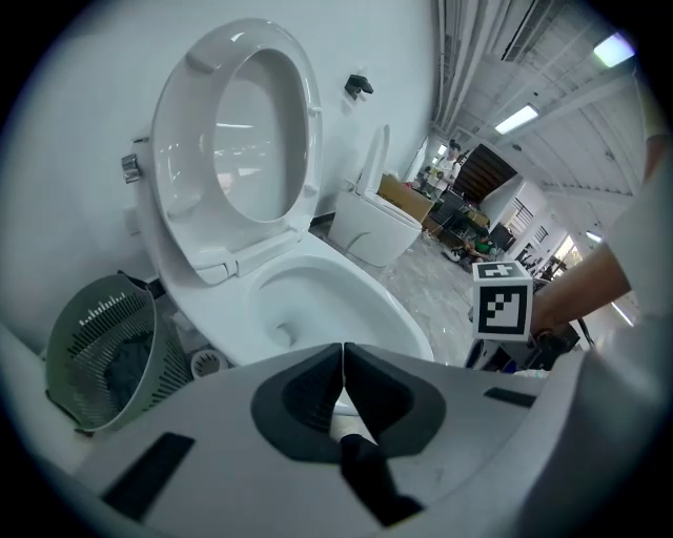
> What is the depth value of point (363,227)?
116 centimetres
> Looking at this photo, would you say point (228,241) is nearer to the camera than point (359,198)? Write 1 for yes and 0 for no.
1
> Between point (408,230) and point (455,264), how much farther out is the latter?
156 centimetres
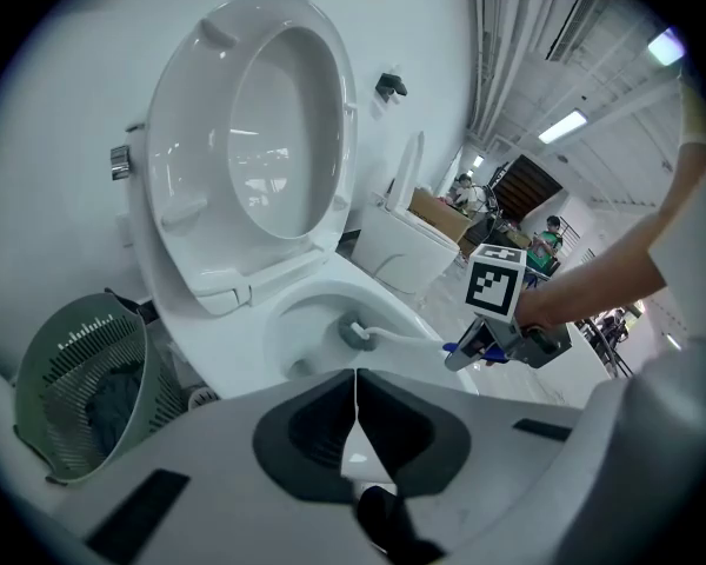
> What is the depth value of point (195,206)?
13 centimetres
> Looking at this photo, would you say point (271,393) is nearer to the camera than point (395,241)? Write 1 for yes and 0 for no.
1
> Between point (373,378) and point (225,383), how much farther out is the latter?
7 centimetres
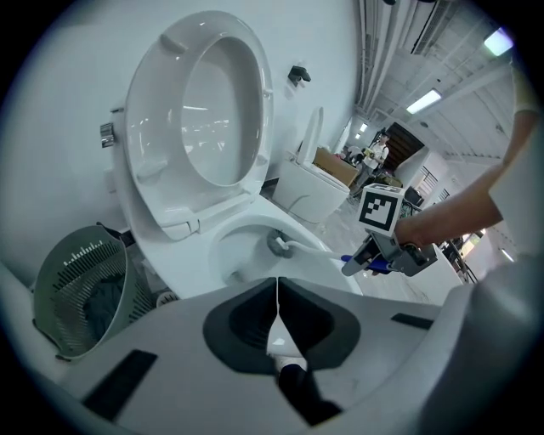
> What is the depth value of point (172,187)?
18 centimetres
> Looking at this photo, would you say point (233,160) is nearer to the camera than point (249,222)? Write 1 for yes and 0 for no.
1
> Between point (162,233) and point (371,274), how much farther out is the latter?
80 centimetres
